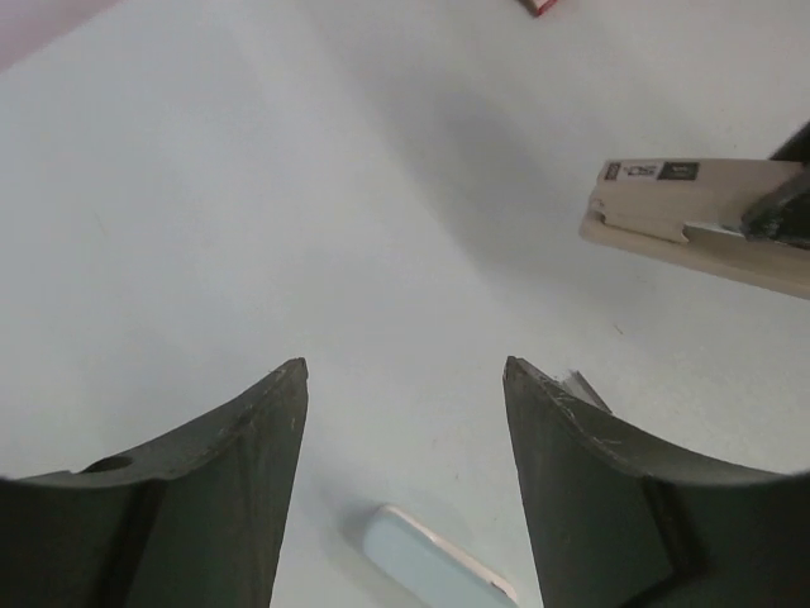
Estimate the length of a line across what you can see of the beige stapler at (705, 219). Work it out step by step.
Physical size ≈ 5.0 cm
Edges: (693, 267), (720, 160)
Size in the image = √((720 - 693)² + (267 - 160)²) = 110 px
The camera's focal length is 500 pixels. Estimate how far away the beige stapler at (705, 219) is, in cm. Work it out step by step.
Depth = focal length × physical size / size in the image = 500 × 5.0 / 110 = 22.7 cm
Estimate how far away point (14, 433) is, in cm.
36.1
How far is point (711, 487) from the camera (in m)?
0.052
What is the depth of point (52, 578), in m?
0.047
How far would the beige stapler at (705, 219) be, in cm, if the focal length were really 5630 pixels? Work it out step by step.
Depth = focal length × physical size / size in the image = 5630 × 5.0 / 110 = 255.9 cm
